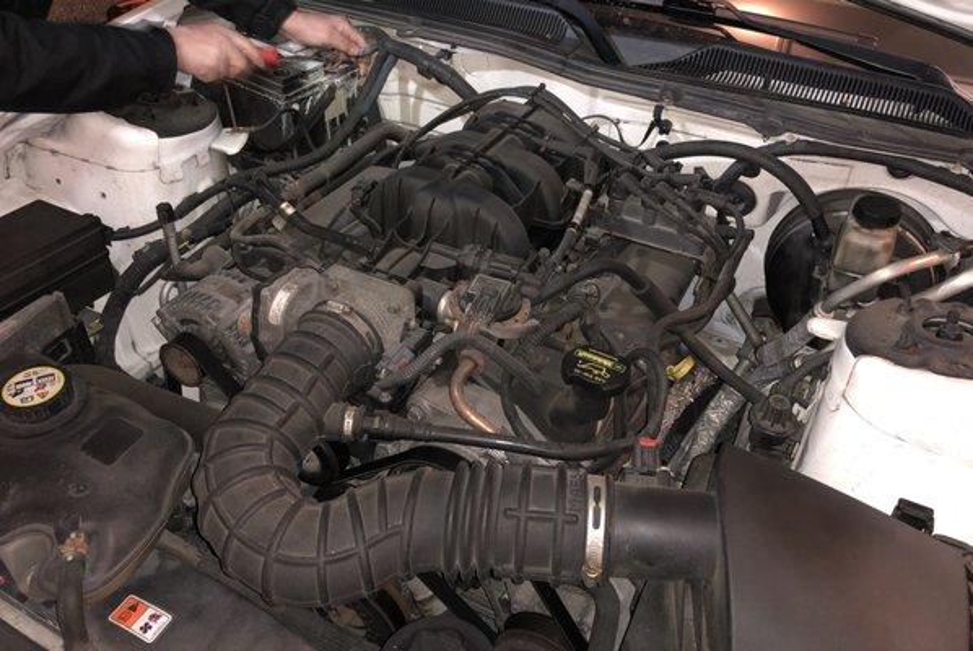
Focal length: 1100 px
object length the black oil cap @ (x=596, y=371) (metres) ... 0.067
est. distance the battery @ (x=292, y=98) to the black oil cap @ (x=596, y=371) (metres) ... 0.563
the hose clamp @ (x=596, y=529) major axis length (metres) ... 0.087
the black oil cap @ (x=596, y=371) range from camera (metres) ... 1.047
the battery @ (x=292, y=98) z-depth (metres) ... 1.355
